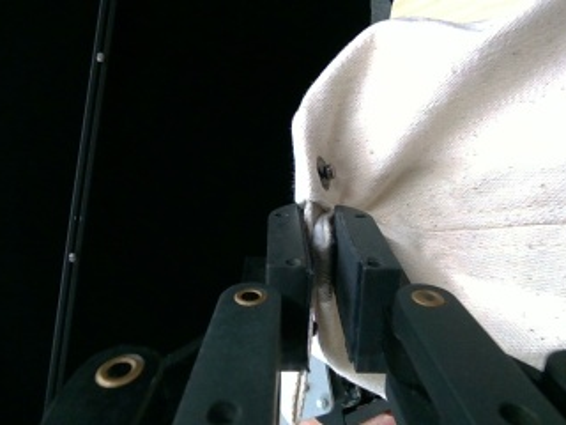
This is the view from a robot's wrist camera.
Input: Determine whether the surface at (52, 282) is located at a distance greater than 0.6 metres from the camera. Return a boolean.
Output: True
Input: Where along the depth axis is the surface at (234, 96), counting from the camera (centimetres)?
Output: 120.6
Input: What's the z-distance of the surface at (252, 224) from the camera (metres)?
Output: 1.283
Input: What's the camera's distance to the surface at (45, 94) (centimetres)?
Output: 95.3
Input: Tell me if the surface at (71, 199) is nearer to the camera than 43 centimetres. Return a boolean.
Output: False
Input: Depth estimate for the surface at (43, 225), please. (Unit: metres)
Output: 0.990
